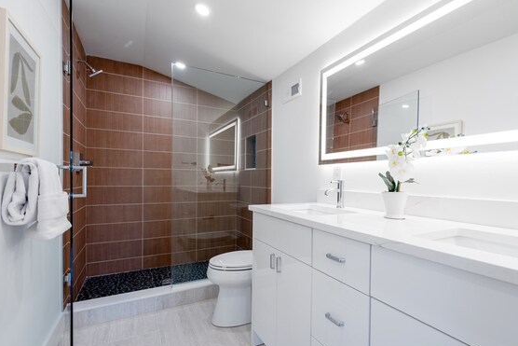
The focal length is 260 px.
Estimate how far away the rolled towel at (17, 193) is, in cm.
106.7
